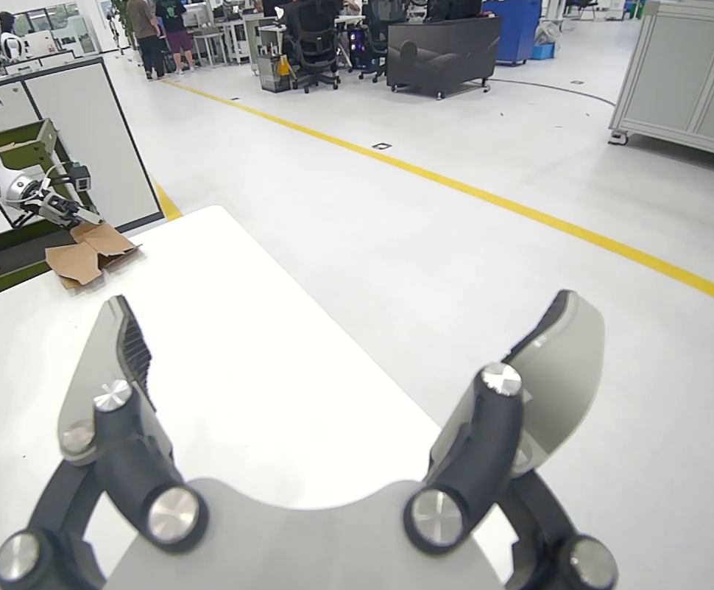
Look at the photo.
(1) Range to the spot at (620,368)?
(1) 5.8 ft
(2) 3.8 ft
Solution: (2)
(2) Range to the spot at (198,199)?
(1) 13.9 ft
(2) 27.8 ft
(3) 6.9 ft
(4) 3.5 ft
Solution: (3)
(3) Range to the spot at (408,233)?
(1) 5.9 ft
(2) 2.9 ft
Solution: (1)
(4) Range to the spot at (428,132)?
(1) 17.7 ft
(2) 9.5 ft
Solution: (2)
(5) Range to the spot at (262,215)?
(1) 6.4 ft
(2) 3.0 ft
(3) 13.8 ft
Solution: (1)
